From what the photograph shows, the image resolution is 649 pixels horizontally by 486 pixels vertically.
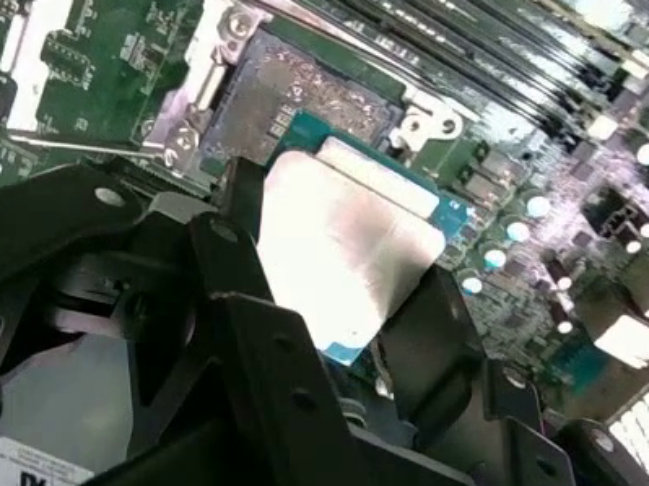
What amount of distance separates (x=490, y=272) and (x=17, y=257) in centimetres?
21.6

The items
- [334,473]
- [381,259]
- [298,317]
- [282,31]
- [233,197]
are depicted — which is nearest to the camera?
[334,473]

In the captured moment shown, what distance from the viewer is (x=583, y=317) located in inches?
10.52

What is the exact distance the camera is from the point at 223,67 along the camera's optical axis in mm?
227

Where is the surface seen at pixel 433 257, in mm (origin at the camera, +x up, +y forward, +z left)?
(-3, 148, -24)

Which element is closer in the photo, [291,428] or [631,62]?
[291,428]

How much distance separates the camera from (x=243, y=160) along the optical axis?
14.1cm

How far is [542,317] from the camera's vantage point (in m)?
0.28

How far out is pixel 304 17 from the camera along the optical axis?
22.3cm

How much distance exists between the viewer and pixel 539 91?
232mm

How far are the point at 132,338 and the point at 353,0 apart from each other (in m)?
0.15

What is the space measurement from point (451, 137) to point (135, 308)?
0.541ft

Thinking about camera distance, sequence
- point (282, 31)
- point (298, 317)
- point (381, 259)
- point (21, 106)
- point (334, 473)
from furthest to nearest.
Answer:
point (282, 31) > point (21, 106) > point (381, 259) > point (298, 317) > point (334, 473)

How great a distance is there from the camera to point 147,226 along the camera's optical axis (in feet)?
0.36

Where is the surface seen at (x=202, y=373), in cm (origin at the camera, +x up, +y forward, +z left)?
(-1.8, 8.6, 1.7)

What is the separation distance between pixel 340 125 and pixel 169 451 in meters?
0.18

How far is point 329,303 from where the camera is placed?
0.504 ft

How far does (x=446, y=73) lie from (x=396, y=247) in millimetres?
107

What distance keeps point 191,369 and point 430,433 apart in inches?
2.10

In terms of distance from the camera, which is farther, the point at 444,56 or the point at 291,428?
the point at 444,56

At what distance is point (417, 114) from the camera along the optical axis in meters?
0.23

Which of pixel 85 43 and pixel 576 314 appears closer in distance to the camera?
pixel 85 43

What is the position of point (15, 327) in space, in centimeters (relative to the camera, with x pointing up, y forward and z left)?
(-1.2, 9.2, 4.6)
